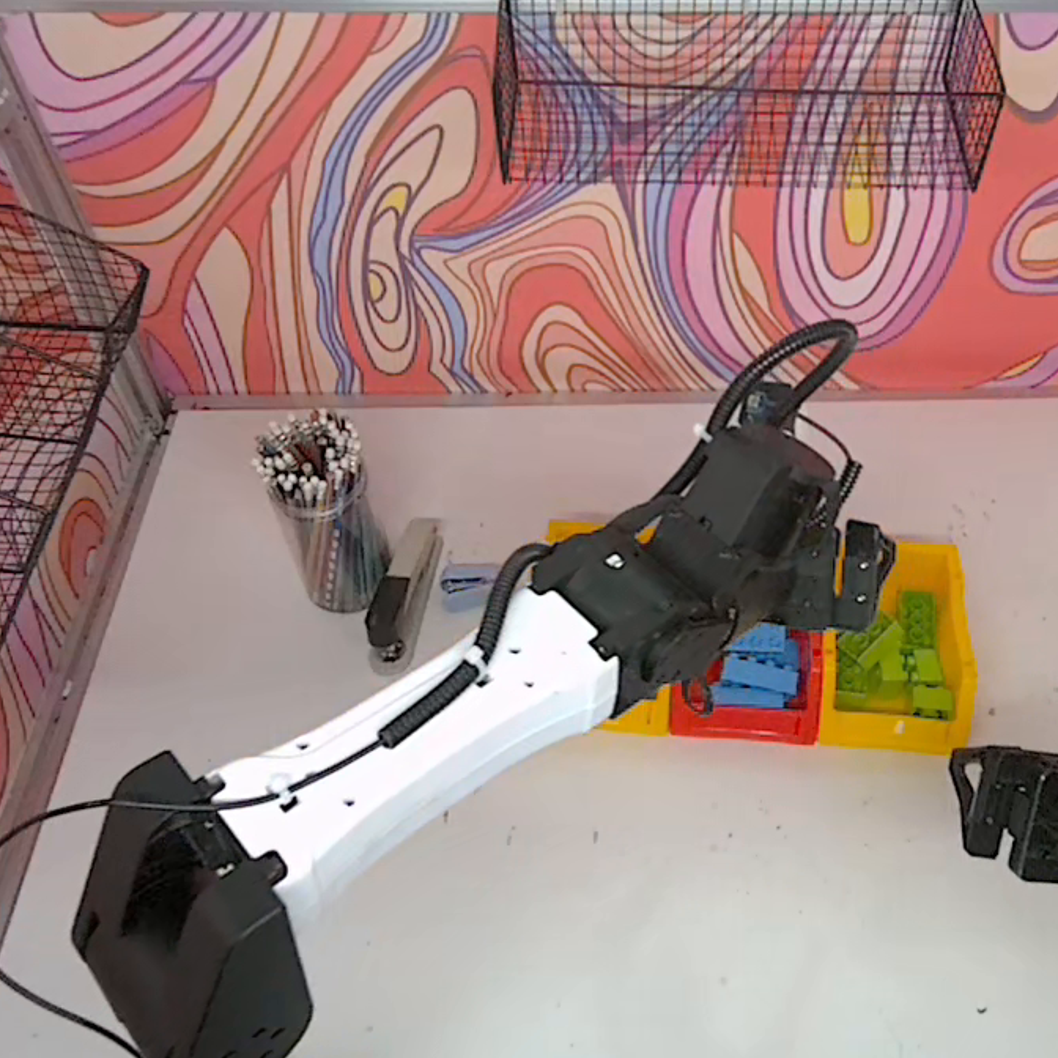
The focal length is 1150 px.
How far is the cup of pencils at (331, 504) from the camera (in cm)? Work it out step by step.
Opposite edges: (287, 416), (375, 592)
Physical size ~ 17.6 cm
Apparent size = sqrt((375 - 287)**2 + (592 - 416)**2) = 197 px
Distance = focal length * physical size / apparent size = 1150 * 17.6 / 197 = 102.7 cm
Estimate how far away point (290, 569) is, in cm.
104.0
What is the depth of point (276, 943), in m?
0.44
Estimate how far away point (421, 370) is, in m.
1.25
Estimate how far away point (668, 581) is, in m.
0.56
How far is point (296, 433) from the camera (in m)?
0.98
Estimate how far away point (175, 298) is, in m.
1.19
